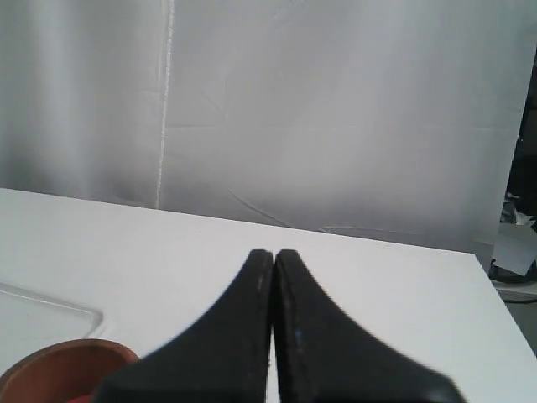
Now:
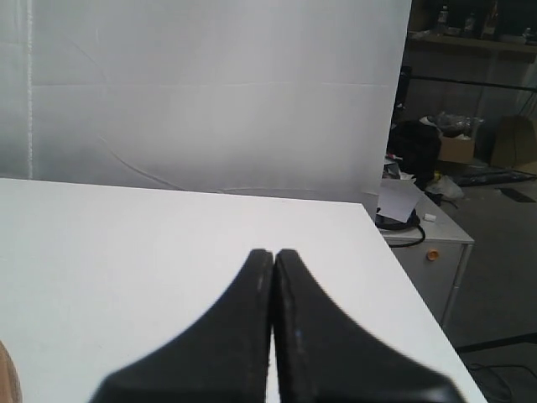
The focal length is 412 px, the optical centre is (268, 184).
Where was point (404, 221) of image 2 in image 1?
[523, 274]
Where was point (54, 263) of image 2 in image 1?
[179, 290]
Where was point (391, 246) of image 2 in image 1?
[506, 301]
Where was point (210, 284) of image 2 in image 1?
hidden
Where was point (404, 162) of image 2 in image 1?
[521, 201]
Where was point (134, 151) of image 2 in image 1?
[245, 187]
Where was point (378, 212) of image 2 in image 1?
[493, 263]
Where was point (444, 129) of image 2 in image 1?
out of view
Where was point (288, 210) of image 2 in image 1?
[392, 255]
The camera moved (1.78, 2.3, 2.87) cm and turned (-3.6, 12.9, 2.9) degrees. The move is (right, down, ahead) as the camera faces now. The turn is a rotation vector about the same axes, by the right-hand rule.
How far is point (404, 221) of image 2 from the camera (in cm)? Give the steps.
In image 1: (523, 274)
Lens distortion: small
With the camera's turn undone = (523, 274) rotated by (3.6, -12.9, -2.9) degrees = (410, 230)
Disparity in y = 230 - 221 = 9 px, too small to triangulate
Depth by eye ≈ 108.4 cm
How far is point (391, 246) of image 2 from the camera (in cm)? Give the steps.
In image 1: (506, 301)
Lens distortion: small
With the camera's turn undone = (506, 301) rotated by (3.6, -12.9, -2.9) degrees = (397, 255)
Disparity in y = 255 - 246 = 9 px, too small to triangulate
Depth by eye ≈ 103.0 cm
